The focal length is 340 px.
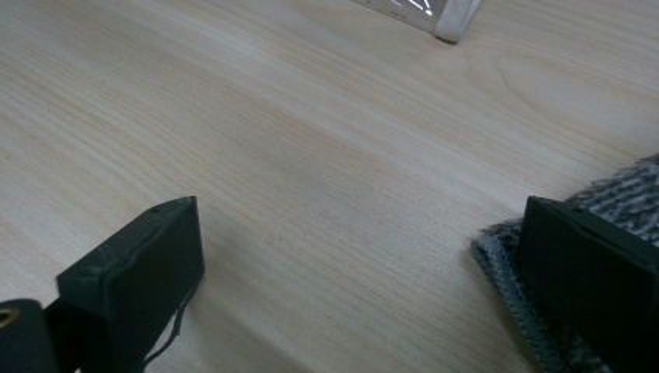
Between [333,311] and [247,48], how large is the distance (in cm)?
11.0

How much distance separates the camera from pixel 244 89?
0.13 m

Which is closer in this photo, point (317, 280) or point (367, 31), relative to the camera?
point (317, 280)

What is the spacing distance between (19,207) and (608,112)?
0.21 metres

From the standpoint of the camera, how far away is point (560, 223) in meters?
0.07

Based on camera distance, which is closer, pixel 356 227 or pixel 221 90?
pixel 356 227

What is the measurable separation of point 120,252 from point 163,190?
56 mm

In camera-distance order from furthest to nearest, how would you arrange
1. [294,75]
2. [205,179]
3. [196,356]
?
[294,75] > [205,179] > [196,356]

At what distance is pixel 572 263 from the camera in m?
0.07

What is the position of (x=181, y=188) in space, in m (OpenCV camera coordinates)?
(-0.048, 0.001, 0.110)

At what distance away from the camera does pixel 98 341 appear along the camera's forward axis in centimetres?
5.4

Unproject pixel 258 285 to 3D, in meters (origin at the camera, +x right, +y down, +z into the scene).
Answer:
(-0.020, 0.028, 0.097)

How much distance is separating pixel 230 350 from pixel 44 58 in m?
0.14

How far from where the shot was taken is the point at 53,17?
0.484 ft

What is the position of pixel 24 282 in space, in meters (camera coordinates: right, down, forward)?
(-0.087, 0.027, 0.095)

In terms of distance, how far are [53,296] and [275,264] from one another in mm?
61

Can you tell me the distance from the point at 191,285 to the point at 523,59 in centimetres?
15.1

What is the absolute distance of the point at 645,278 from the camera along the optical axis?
55mm

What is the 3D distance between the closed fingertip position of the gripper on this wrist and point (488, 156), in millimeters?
51

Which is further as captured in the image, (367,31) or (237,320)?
(367,31)

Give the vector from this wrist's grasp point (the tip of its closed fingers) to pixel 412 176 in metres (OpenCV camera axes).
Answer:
(0.020, -0.010, 0.002)

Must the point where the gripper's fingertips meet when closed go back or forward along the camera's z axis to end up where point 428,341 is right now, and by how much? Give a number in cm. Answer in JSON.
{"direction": "back", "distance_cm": 2.1}

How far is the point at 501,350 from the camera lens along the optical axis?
0.296 feet

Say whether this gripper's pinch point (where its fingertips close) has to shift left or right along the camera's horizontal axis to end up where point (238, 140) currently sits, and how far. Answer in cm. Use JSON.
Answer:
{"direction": "left", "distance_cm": 4.1}

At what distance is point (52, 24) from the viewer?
0.478 ft

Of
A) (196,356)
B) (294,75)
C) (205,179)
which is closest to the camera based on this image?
(196,356)

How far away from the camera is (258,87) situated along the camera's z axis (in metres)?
0.13
